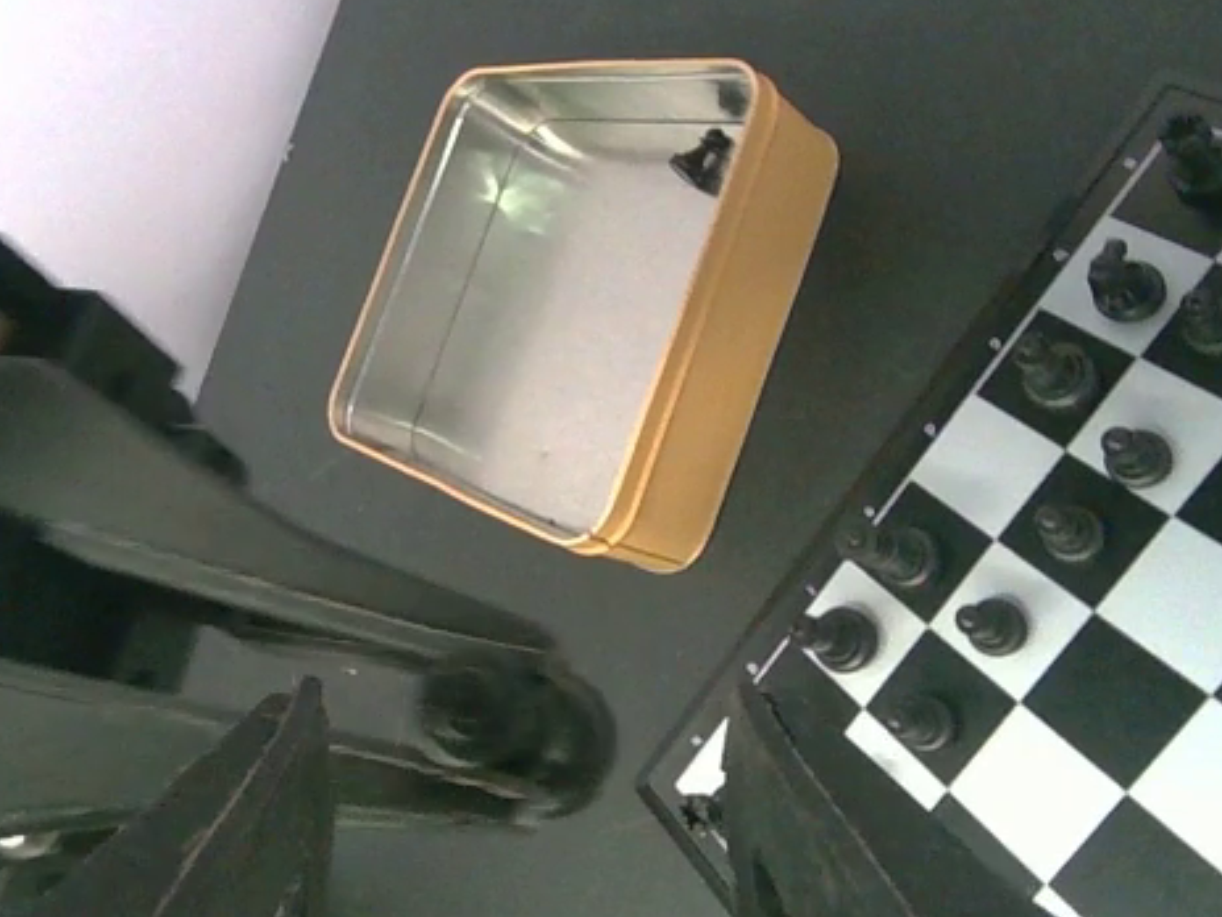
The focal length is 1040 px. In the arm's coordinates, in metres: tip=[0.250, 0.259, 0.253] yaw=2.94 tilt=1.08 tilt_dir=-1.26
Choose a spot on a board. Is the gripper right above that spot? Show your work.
Board: pixel (1144, 768)
Where the gripper would land: (1157, 806)
Gap right in the picture ~ -0.001 m
Gap up in the picture ~ 0.009 m
Picture right, in the arm's axes = (cos(yaw), sin(yaw)) = (cos(2.94), sin(2.94)) = (-0.980, 0.200)
Picture up, in the arm's axes = (-sin(yaw), cos(yaw)) = (-0.200, -0.980)
Move = gap right * picture right + gap up * picture up = -0.001 * (-0.980, 0.200) + 0.009 * (-0.200, -0.980) = (-0.001, -0.009) m
Target = tip + move = (0.250, 0.259) + (-0.001, -0.009) = (0.249, 0.250) m
Distance to move = sqrt((-0.001)**2 + (-0.009)**2) = 0.009 m
Lined up (within 0.02 m)? 0.009 < 0.02, so yes
